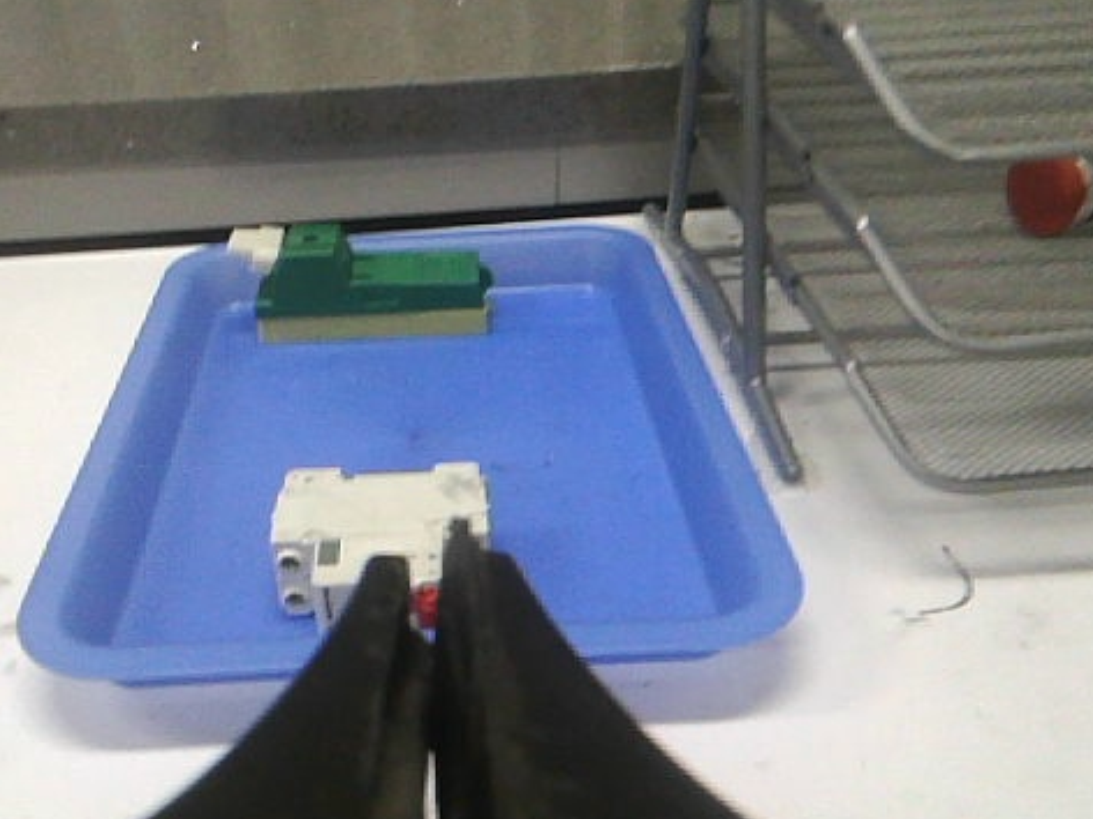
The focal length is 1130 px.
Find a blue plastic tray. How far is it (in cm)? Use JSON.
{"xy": [635, 519], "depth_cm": 45.0}
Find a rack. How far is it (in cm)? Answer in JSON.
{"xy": [1010, 35], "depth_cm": 46.9}
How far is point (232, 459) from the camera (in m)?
0.50
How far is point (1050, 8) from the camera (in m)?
0.50
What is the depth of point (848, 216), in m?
0.40
